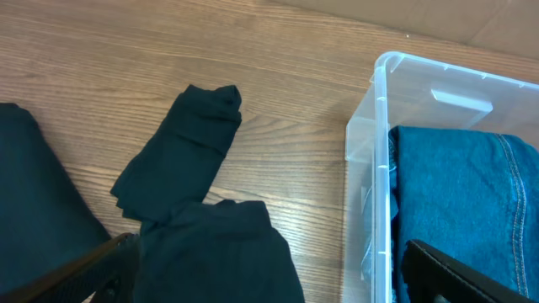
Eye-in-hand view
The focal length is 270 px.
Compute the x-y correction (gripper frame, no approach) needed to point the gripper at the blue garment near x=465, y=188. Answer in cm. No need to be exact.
24 cm right; 12 cm down
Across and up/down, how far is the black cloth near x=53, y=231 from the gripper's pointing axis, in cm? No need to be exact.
22 cm left; 12 cm down
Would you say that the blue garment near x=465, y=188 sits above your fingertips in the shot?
yes
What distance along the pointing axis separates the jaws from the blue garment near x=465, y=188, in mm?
214 mm
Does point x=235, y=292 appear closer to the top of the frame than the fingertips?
no
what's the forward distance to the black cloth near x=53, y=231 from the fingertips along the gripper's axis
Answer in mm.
142 mm
